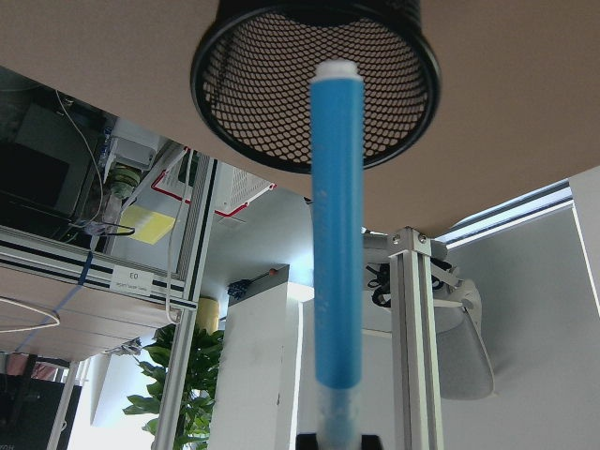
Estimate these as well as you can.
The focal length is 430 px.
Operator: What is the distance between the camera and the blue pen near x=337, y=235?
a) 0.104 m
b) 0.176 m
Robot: a) 0.104 m
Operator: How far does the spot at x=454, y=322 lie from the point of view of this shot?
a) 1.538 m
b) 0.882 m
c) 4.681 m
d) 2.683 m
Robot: a) 1.538 m
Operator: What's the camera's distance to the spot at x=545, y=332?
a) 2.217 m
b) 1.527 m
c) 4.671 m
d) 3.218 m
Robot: b) 1.527 m
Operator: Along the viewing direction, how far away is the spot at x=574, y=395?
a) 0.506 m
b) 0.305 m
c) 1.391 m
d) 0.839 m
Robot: c) 1.391 m
